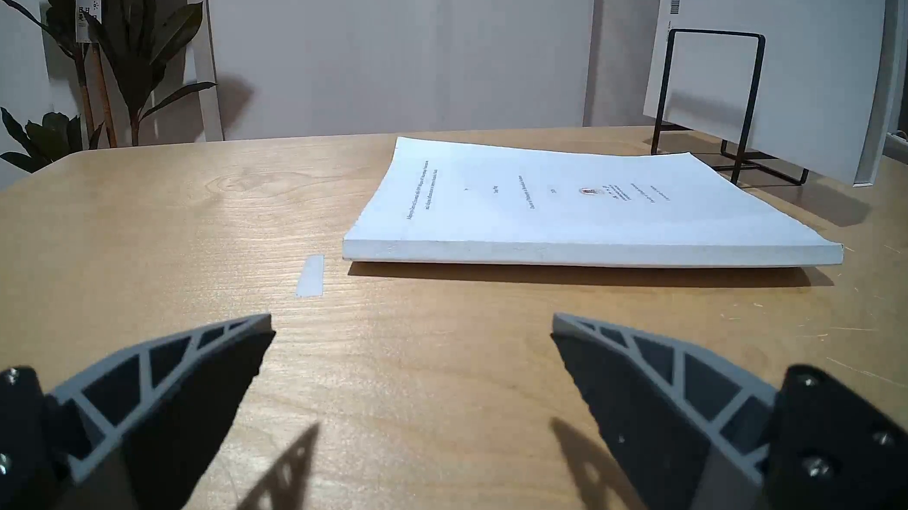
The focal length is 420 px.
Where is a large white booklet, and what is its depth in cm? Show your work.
Location: (450, 200)
Edges: (371, 198), (773, 207)
Span in the image = √((773 − 371)² + (207 − 198)²) = 402 px
True span ≈ 28.9 cm
Depth = focal length × true span / span in the image = 420 × 28.9 / 402 = 30.2 cm
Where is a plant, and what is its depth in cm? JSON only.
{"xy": [46, 141], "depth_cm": 91.8}
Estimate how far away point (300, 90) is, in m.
1.480
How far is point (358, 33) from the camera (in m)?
1.443
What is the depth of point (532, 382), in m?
0.161
